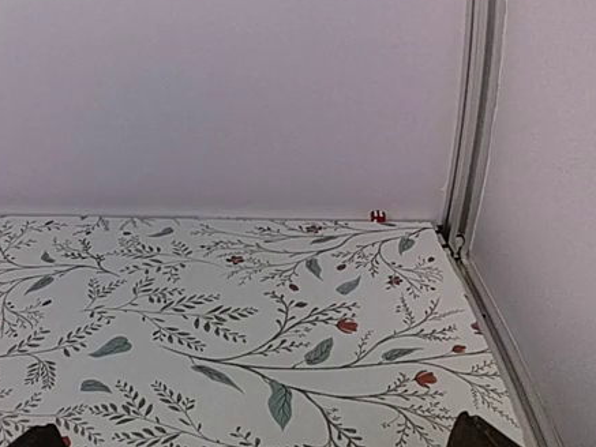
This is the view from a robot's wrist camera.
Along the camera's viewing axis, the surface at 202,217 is 0.507 meters out.
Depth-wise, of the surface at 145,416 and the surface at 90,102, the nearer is the surface at 145,416.
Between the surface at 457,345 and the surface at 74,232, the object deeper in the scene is the surface at 74,232.
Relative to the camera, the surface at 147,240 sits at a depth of 0.443 meters.
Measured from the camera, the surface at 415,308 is 0.361 meters away.
